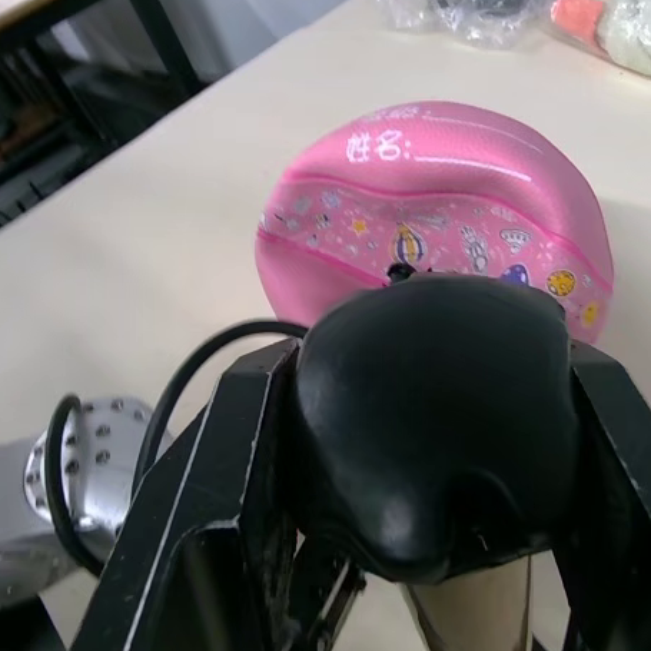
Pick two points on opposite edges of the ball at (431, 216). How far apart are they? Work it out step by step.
Physical size ≈ 16.4 cm
Opposite edges: (264, 205), (604, 228)
Size in the image = √((604 - 264)² + (228 - 205)²) = 341 px
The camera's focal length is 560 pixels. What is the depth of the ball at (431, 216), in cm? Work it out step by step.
Distance from the camera = focal length × physical size / size in the image = 560 × 16.4 / 341 = 26.9 cm
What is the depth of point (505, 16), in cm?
57.6
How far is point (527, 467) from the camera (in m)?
0.061
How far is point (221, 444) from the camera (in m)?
0.063
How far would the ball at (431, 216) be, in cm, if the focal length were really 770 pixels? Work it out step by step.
Distance from the camera = focal length × physical size / size in the image = 770 × 16.4 / 341 = 37.0 cm
